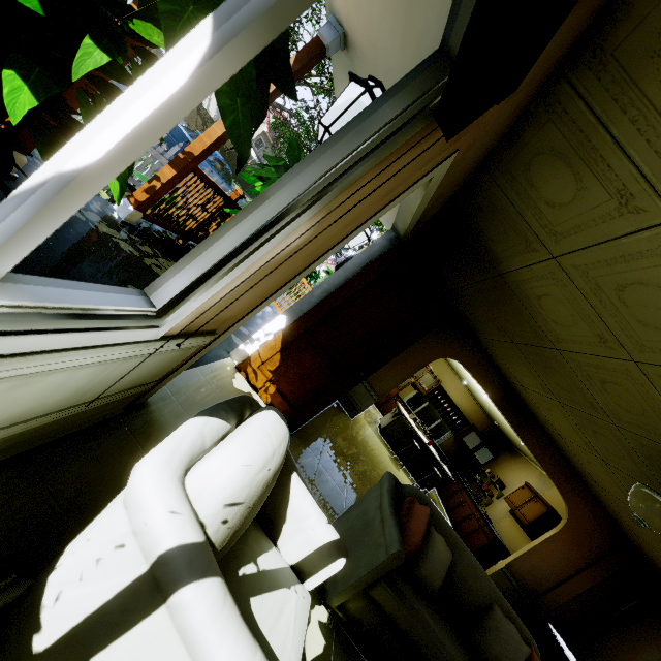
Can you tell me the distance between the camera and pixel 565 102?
1667 millimetres

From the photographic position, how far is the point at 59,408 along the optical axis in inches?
45.3

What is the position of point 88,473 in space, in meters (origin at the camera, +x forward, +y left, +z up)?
(1.42, 1.04, -0.61)

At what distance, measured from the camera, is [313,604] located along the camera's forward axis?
2.10m

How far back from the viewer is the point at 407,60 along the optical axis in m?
2.51

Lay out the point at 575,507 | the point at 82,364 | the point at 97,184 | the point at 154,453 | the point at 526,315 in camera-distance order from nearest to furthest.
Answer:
the point at 97,184, the point at 154,453, the point at 82,364, the point at 526,315, the point at 575,507

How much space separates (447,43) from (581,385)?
151 inches

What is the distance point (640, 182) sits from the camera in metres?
1.60

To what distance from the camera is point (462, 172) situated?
7.71 ft

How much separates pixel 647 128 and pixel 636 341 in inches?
61.7

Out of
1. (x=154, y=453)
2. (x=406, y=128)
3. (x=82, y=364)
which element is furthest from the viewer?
(x=406, y=128)

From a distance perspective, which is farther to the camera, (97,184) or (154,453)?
(154,453)

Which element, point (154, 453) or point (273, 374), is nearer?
point (154, 453)

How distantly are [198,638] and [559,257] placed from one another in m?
2.96

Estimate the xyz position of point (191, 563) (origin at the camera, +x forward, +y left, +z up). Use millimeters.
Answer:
(699, 294, -492)

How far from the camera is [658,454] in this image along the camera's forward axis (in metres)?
3.13

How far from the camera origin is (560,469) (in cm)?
627

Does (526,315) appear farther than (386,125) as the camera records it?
Yes

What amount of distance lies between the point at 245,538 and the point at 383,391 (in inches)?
215

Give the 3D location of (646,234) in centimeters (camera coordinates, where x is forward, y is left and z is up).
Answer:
(176, -168, 51)

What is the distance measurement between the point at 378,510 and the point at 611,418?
283 centimetres

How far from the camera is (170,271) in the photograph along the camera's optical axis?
1043 millimetres

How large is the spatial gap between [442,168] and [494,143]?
689mm
